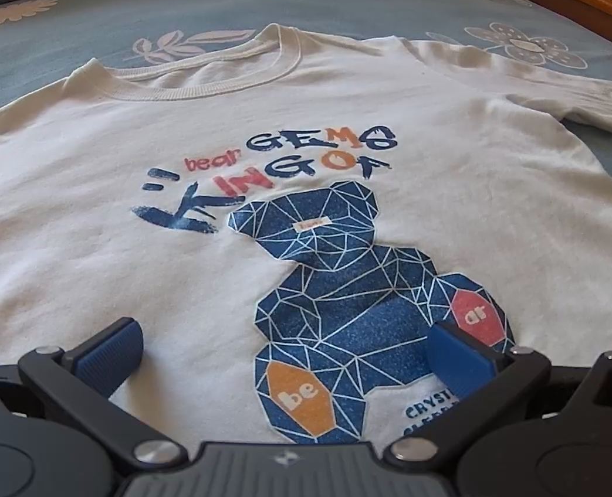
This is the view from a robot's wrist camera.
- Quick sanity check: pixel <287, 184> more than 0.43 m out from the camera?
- Nope.
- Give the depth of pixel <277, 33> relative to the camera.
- Around 0.343 m.
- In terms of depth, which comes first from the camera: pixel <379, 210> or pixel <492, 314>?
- Pixel <492, 314>.
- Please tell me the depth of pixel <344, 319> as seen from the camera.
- Around 0.158 m.
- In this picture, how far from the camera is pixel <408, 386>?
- Around 0.138 m.
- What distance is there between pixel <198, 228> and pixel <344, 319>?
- Around 0.076 m.
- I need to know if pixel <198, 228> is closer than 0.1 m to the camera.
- Nope.
